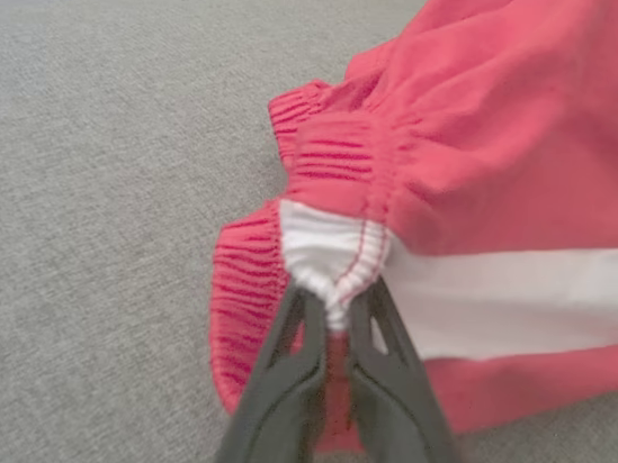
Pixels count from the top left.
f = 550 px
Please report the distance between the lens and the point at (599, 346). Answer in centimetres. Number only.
15.3

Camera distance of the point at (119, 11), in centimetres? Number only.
29.8

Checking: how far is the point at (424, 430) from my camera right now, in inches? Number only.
2.7

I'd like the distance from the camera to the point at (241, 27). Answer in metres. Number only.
0.303

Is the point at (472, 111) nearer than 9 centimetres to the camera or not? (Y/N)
N

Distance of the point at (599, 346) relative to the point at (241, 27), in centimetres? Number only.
24.0

